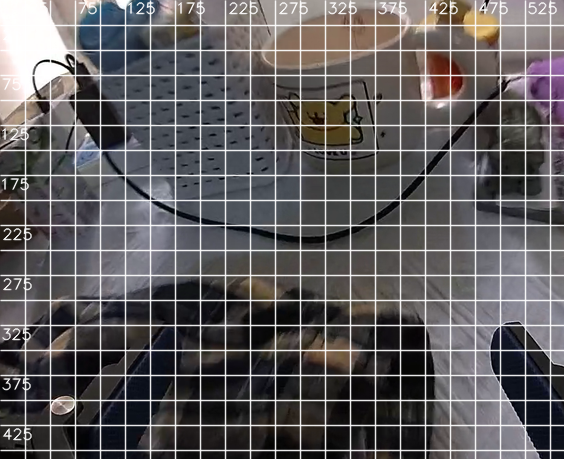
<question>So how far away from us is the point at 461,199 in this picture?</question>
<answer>Roughly 0.191 m</answer>
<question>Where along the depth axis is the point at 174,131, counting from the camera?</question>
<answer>Roughly 0.228 m</answer>
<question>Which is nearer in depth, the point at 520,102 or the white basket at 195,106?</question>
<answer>The point at 520,102</answer>
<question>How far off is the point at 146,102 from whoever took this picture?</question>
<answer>Roughly 0.212 m</answer>
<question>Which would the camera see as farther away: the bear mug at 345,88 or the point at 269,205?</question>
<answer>The point at 269,205</answer>
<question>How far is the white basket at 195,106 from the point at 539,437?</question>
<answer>Roughly 0.223 m</answer>
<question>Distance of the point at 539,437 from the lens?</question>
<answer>Roughly 0.066 m</answer>
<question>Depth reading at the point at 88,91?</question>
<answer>Roughly 0.288 m</answer>
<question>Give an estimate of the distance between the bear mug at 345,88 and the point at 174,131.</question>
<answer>Roughly 0.112 m</answer>
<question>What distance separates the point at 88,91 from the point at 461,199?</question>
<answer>Roughly 0.314 m</answer>
